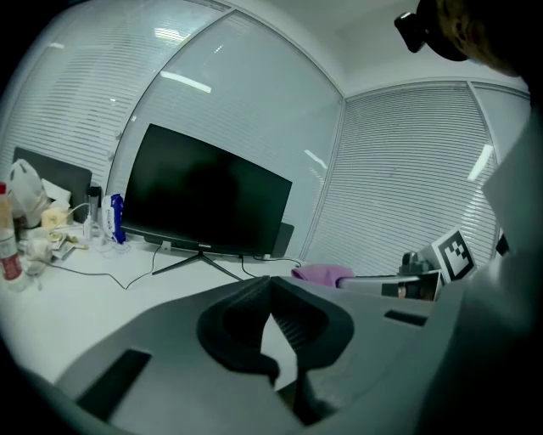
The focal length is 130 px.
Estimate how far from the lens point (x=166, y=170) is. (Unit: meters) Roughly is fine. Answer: Close to 0.33 meters.
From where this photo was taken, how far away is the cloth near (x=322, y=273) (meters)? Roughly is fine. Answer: The camera is 0.16 meters from the cloth near (x=322, y=273).
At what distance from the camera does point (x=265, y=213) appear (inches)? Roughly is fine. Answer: I'd say 22 inches.
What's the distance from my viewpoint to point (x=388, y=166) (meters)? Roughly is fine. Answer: Roughly 0.65 meters from the viewpoint.
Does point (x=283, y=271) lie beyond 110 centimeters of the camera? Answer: No
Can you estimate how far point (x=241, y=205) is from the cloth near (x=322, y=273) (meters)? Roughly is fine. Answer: roughly 0.40 meters
